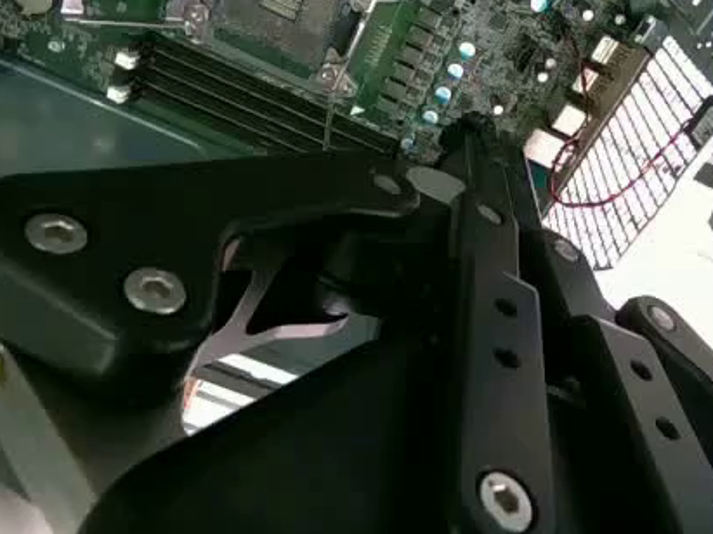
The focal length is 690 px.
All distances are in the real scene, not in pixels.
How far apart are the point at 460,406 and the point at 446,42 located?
293 millimetres

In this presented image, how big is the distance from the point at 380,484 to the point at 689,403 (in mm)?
60

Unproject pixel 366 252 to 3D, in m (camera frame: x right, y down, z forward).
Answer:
(0.002, -0.002, 0.112)

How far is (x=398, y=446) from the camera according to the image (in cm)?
7.8

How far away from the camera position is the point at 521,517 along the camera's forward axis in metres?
0.066

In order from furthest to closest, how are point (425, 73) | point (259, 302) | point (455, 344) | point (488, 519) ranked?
point (425, 73) → point (259, 302) → point (455, 344) → point (488, 519)

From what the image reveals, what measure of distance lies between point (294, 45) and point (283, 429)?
0.992 ft

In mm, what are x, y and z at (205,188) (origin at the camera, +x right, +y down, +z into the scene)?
(-21, -11, 97)

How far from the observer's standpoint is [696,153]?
0.656 ft

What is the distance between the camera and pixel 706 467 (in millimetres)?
80

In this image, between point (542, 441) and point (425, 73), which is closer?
point (542, 441)

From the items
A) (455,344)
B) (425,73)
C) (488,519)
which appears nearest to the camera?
(488,519)

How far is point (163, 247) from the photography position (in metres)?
0.085

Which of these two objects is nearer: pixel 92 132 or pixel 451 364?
pixel 451 364

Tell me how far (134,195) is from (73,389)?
1.01 inches

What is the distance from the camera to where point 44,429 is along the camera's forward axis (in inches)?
2.96

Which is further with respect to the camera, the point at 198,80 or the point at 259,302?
the point at 198,80

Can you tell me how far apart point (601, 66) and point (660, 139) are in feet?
0.268

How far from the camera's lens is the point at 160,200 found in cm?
9.2

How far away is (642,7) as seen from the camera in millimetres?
302

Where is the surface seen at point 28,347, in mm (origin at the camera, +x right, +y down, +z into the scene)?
(-34, 8, 77)

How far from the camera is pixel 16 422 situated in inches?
3.14
